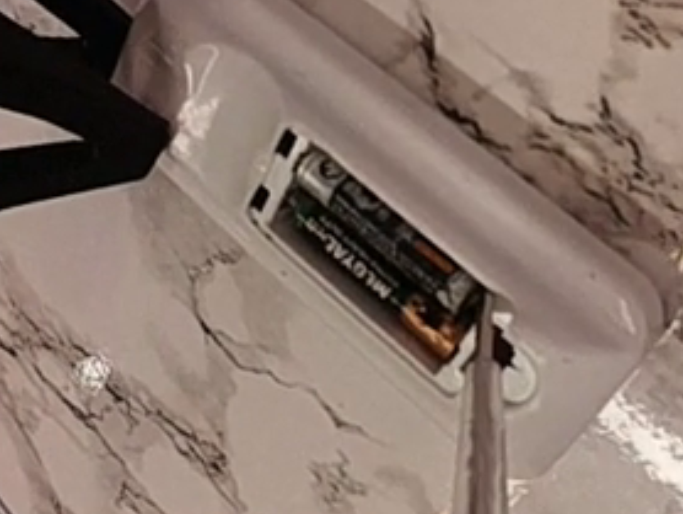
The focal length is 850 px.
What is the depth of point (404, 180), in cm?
15.2
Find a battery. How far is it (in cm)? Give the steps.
Pixel: (330, 183)
Endpoints: (301, 162), (465, 302)
Size in pixels = √((465 − 301)² + (302 − 162)²) = 216 px
True size ≈ 4.1 cm
Depth = focal length × true size ÷ size in pixels = 850 × 4.1 ÷ 216 = 16.1 cm
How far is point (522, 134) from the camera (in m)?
0.16
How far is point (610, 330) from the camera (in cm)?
14.1
